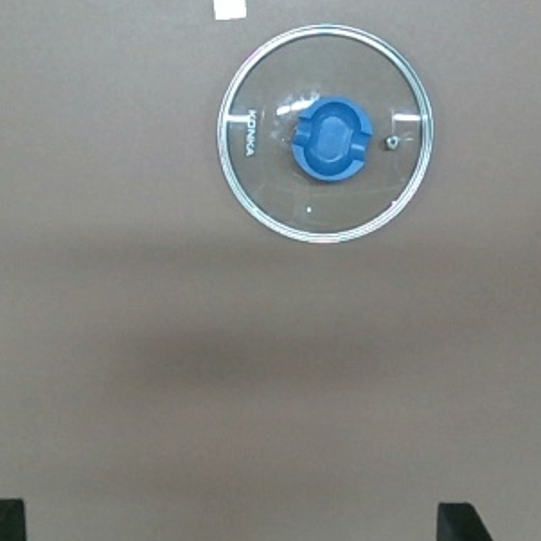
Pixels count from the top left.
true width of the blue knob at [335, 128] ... 5.2cm
